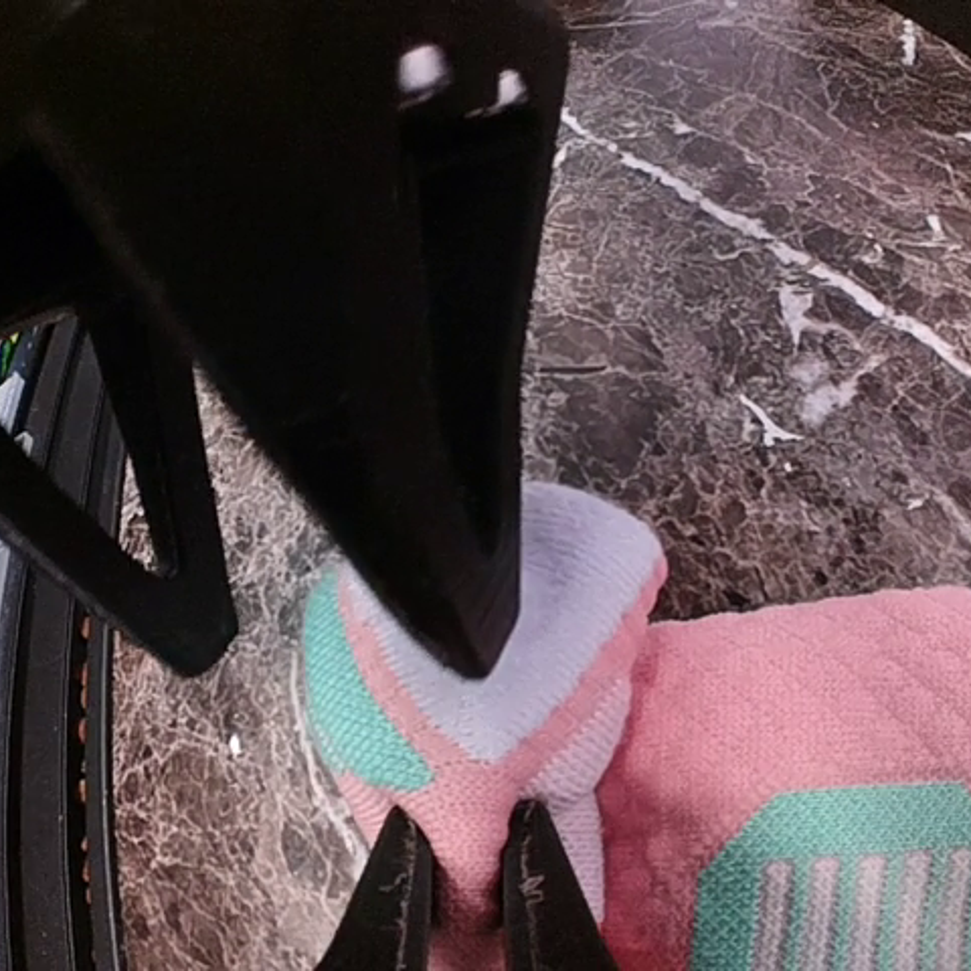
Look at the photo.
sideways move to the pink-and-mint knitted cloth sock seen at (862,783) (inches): right 2.3
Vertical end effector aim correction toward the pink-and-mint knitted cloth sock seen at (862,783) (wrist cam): up
